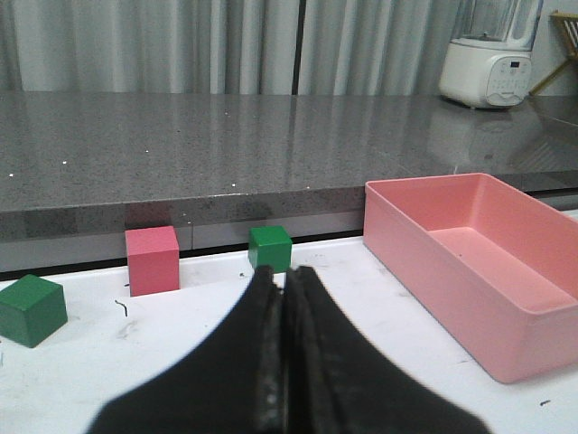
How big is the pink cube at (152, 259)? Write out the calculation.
Real span ~ 8.1 cm
Opposite edges: (150, 228), (156, 292)
Span in the image = sqrt((156 - 150)**2 + (292 - 228)**2) = 64 px
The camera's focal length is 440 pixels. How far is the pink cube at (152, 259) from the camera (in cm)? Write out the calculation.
Depth = focal length * real span / span in the image = 440 * 8.1 / 64 = 55.7 cm
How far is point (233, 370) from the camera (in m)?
0.07
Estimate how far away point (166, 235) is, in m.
0.56
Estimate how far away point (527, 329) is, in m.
0.42
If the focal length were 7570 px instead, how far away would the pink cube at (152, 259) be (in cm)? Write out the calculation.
Depth = focal length * real span / span in the image = 7570 * 8.1 / 64 = 958.1 cm
